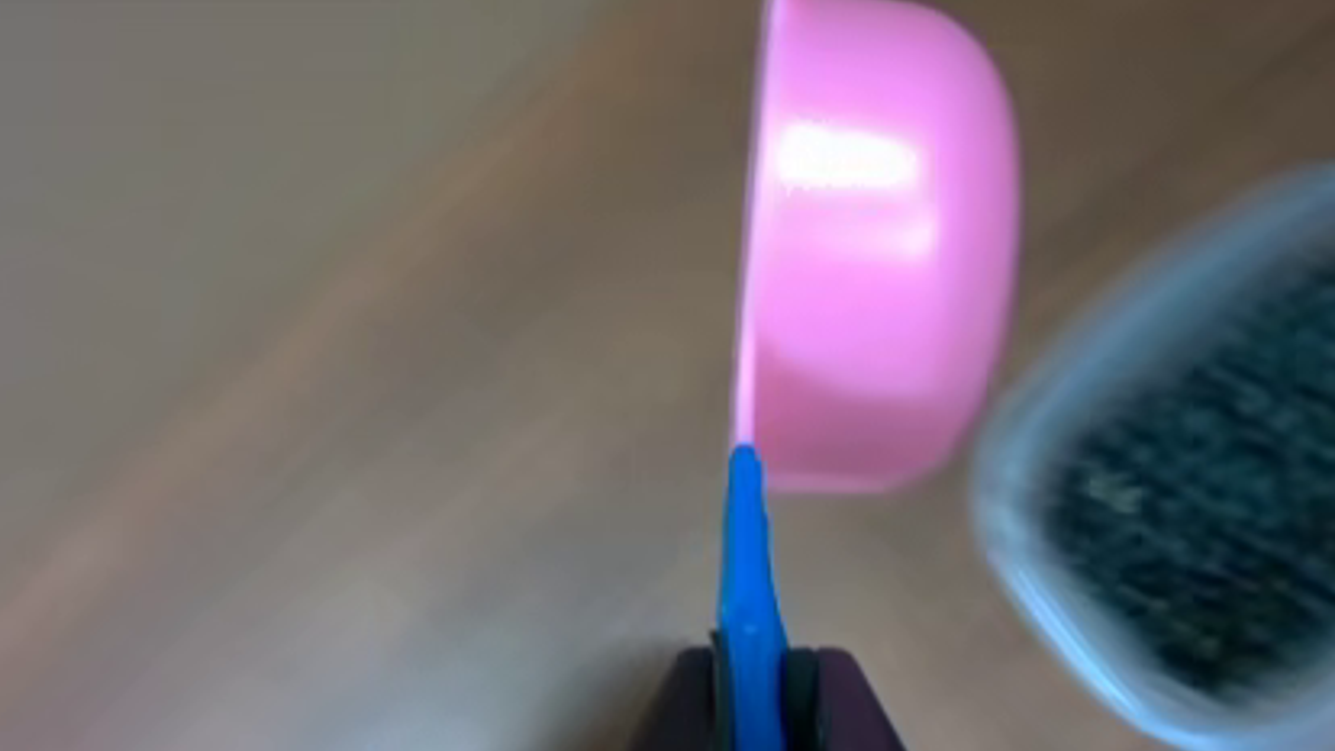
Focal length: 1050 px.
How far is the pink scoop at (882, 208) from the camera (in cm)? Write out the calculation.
Physical span: about 6.5 cm
Edges: (860, 492), (899, 0)
Apparent span = sqrt((899 - 860)^2 + (492 - 0)^2) = 494 px
Depth = focal length * physical span / apparent span = 1050 * 6.5 / 494 = 13.8 cm
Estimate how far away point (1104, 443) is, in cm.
32.1
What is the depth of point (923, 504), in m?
0.381
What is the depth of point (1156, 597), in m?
0.306
